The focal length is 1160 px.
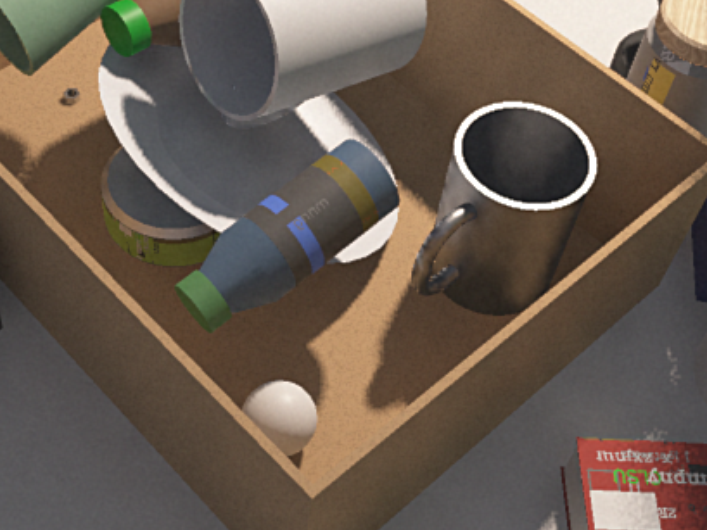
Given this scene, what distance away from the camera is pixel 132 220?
653 mm

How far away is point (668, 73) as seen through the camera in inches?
25.63

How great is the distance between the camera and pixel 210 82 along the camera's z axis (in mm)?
650

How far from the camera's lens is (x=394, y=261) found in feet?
2.287

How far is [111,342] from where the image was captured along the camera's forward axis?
567 millimetres

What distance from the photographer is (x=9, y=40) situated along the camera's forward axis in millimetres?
662

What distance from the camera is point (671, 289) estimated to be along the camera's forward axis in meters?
0.709
